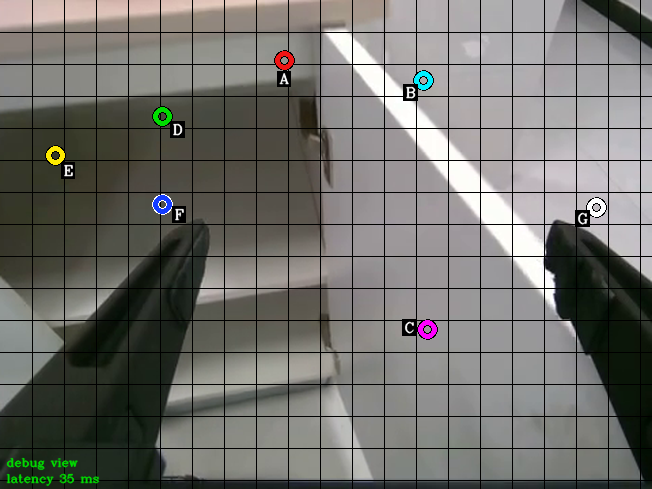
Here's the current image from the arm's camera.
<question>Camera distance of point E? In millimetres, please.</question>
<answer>773 mm</answer>
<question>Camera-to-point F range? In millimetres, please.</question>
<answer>696 mm</answer>
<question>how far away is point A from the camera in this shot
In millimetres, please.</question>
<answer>342 mm</answer>
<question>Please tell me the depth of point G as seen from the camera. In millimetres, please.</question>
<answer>1210 mm</answer>
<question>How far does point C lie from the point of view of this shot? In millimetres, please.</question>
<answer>275 mm</answer>
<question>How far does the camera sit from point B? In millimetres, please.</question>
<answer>1048 mm</answer>
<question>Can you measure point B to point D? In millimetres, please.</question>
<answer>595 mm</answer>
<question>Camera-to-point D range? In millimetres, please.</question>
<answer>837 mm</answer>
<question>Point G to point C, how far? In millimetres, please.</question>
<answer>1179 mm</answer>
